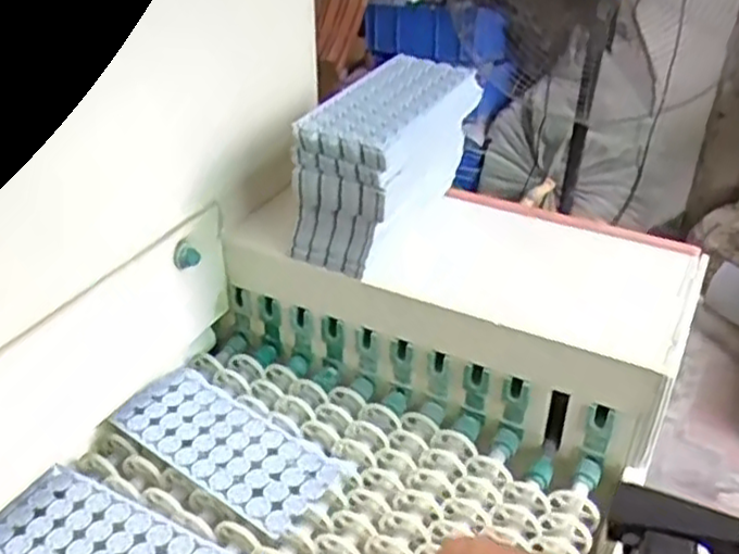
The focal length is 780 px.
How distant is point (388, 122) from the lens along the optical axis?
0.65 meters

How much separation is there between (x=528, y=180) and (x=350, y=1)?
93.3 cm

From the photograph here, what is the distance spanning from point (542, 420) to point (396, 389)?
13.7 cm

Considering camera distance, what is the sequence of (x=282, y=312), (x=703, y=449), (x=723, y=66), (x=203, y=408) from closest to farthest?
(x=203, y=408) → (x=282, y=312) → (x=703, y=449) → (x=723, y=66)

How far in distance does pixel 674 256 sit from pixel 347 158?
1.092 ft

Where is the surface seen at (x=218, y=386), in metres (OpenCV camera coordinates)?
(-0.138, 0.100, 0.711)

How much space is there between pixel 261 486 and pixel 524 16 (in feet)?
6.21

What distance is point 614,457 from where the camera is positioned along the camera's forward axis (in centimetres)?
64.2

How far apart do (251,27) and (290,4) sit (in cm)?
5.2

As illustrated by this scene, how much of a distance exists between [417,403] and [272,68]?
1.117ft

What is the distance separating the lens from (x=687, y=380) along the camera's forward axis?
2.04 metres

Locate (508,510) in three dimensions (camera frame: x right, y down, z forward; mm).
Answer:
(107, 180, 600)

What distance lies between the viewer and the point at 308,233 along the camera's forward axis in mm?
691

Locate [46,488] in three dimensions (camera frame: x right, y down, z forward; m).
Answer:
(-0.249, 0.163, 0.600)

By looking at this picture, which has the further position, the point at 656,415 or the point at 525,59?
the point at 525,59

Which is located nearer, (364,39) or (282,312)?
(282,312)

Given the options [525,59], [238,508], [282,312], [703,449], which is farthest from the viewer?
[525,59]

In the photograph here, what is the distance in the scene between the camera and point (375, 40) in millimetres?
2717

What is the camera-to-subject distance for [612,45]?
7.673ft

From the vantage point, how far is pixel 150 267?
0.67m

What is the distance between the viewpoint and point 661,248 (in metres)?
0.73

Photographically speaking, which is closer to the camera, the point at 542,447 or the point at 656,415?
the point at 656,415

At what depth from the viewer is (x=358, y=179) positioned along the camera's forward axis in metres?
0.63
